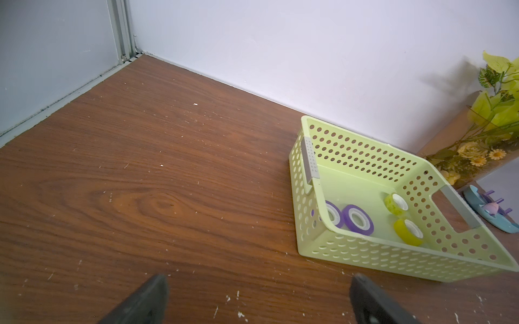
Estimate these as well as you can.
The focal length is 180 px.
<question>Sideways bump of the purple roll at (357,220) with the gripper: leading edge is left or right, camera view?</question>
<answer>right</answer>
<question>Coming at the purple roll from the side nearest the gripper: is that from the left or right in the image?</question>
<answer>left</answer>
